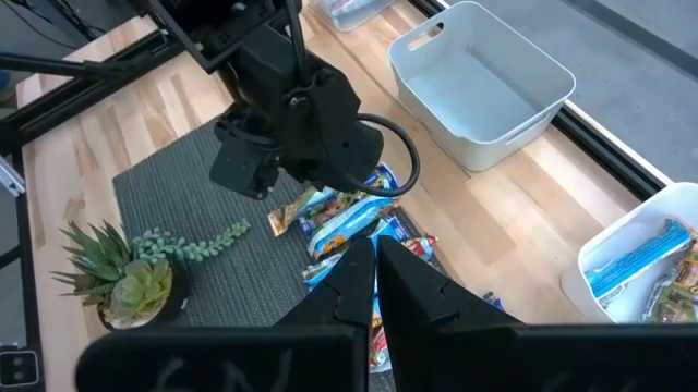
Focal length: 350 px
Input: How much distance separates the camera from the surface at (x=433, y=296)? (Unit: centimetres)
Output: Approximately 7 centimetres
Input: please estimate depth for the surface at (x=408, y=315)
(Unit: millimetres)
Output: Approximately 73 millimetres
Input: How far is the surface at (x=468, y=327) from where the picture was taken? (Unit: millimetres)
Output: Approximately 57 millimetres
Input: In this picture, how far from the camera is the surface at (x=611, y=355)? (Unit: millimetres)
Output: Approximately 34 millimetres
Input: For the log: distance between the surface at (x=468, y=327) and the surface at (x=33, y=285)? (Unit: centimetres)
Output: Approximately 67 centimetres
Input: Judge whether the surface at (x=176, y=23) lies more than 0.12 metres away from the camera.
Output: Yes
